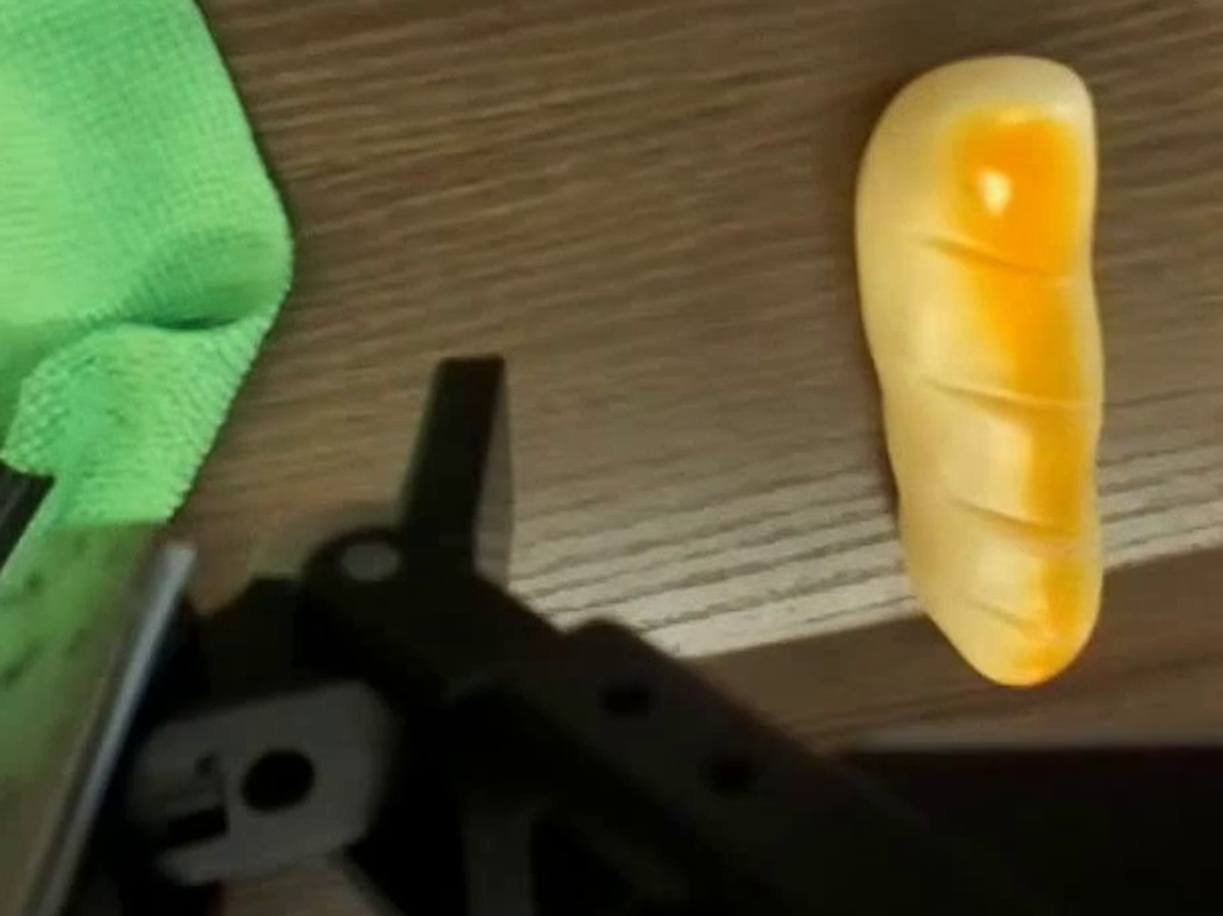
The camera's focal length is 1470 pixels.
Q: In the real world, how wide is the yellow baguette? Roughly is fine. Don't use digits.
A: three centimetres
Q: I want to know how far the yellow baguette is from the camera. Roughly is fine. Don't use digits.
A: twenty centimetres
